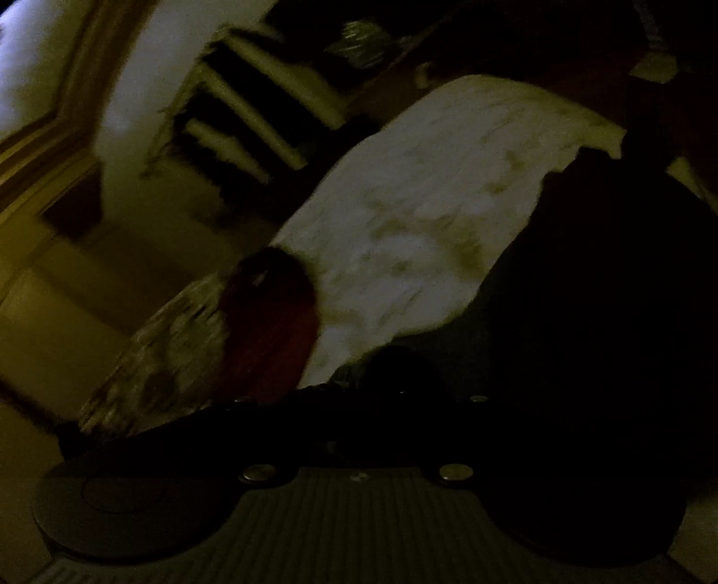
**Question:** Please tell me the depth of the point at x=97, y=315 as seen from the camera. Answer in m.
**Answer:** 1.54 metres.

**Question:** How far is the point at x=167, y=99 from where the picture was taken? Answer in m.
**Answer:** 1.63 metres.

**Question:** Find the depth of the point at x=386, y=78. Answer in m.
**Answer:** 1.35 metres.

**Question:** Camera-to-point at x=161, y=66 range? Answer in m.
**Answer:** 1.48 metres.

